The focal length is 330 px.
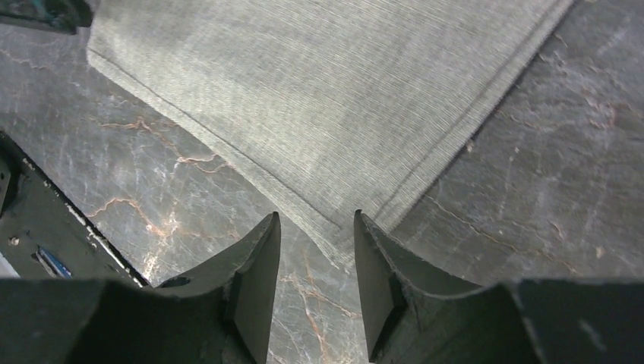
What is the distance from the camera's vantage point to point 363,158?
18.2cm

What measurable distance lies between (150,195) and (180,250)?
4.9cm

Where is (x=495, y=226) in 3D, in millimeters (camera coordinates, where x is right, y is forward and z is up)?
(86, 161, -21)

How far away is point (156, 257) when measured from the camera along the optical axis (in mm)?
258

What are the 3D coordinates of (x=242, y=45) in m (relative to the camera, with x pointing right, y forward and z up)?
(-0.048, 0.202, 0.086)

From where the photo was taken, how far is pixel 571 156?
14.5cm

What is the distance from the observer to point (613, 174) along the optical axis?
0.140 metres

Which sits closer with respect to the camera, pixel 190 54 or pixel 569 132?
pixel 569 132

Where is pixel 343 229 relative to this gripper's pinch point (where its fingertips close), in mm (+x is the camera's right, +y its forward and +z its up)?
(15, 41, -10)

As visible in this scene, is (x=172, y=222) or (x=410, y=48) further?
(x=172, y=222)

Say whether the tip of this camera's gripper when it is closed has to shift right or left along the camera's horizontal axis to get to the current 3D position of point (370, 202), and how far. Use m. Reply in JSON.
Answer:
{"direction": "right", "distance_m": 0.030}

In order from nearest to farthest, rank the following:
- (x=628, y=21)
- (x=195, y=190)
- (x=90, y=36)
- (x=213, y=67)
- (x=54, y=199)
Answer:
1. (x=628, y=21)
2. (x=213, y=67)
3. (x=195, y=190)
4. (x=90, y=36)
5. (x=54, y=199)

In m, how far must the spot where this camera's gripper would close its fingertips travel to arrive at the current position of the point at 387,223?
0.051

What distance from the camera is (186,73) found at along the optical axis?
222mm

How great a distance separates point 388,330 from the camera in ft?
0.241

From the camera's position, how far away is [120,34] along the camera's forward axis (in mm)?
242

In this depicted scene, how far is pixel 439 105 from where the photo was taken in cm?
16.3

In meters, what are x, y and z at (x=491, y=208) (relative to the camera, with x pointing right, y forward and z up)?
(0.084, 0.160, -0.012)

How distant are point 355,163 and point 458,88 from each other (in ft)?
0.210

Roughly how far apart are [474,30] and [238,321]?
15.9 cm

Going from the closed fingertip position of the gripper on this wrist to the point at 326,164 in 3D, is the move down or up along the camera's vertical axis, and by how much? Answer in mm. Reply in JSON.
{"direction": "up", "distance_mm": 27}

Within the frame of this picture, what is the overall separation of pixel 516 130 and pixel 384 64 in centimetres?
7.1

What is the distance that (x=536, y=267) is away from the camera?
0.156 metres

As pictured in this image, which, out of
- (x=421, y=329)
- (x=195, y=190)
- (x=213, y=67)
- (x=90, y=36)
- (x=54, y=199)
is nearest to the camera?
(x=421, y=329)

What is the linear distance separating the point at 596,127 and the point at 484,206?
0.056 m

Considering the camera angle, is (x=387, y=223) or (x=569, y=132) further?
(x=387, y=223)

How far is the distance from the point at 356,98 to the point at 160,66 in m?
0.147
